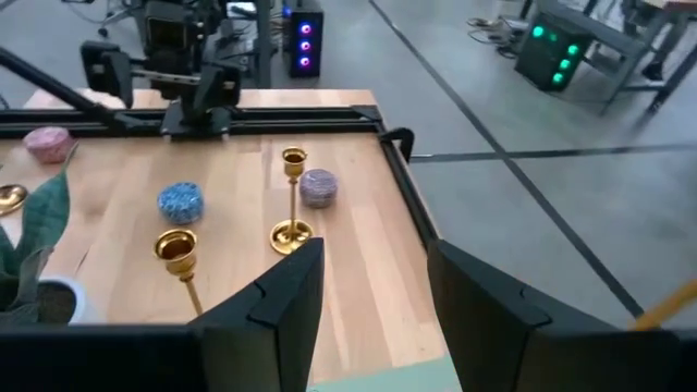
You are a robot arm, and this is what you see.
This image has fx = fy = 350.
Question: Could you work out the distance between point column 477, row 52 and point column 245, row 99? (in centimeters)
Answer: 336.6

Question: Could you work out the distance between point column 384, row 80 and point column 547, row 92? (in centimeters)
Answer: 144.5

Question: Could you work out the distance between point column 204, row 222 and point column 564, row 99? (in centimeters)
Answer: 329.7

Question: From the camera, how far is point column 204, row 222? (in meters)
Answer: 0.539

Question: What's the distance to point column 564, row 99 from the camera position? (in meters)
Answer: 2.973

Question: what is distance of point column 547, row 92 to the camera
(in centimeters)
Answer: 306.1

